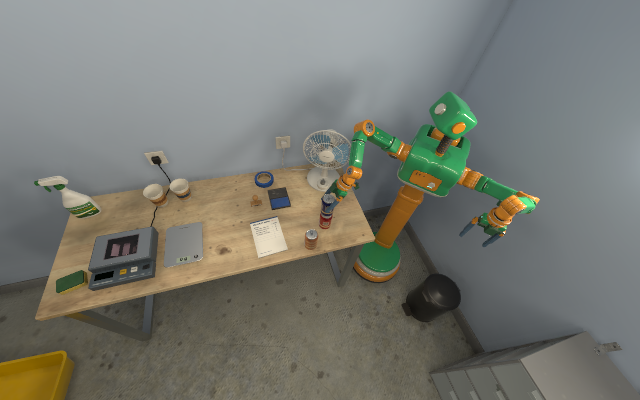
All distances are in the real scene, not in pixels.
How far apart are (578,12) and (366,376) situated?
84.70 inches

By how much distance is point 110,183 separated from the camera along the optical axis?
1348mm

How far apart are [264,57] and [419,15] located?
2.350 feet

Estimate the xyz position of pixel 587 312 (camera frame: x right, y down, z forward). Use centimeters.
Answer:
(119.7, 50.3, 112.6)

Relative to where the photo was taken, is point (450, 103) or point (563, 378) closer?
point (450, 103)

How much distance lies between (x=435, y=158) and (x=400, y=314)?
4.430ft

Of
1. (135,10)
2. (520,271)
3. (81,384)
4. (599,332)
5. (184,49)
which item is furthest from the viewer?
(81,384)

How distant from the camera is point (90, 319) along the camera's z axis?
1.212m

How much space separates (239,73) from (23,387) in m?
2.230

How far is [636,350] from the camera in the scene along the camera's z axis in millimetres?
991

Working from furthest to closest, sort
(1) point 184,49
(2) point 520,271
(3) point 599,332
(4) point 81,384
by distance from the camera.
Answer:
(4) point 81,384 → (2) point 520,271 → (3) point 599,332 → (1) point 184,49

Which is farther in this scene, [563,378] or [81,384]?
[81,384]

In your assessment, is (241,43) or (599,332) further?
(599,332)

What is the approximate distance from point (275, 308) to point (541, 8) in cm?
224.2

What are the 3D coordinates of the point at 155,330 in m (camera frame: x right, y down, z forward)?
(-1.138, 0.903, 1.741)

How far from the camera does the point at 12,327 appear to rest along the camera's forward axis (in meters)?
1.681

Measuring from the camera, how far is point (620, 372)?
1033 millimetres

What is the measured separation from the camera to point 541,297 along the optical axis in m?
1.308

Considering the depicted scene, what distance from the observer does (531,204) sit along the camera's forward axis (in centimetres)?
86.9

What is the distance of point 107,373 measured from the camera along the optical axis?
1578 mm

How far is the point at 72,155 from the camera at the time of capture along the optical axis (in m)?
1.170

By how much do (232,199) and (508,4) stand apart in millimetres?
1694

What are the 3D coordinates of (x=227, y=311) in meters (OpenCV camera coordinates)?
(-0.681, 0.821, 1.852)
